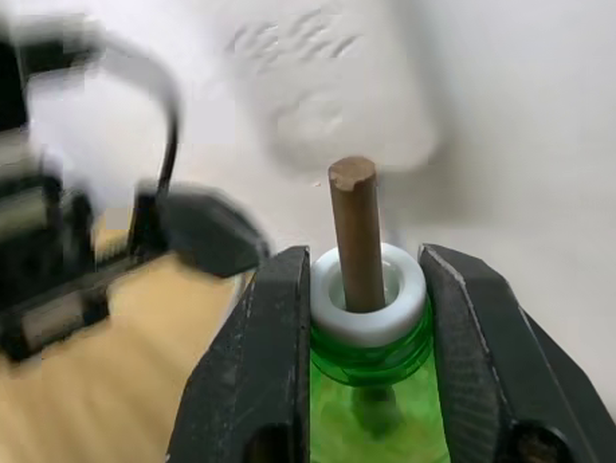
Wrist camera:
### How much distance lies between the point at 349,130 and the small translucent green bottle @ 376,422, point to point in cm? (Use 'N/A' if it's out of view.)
17.2 centimetres

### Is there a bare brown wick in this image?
yes

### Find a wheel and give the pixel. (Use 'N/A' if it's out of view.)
N/A

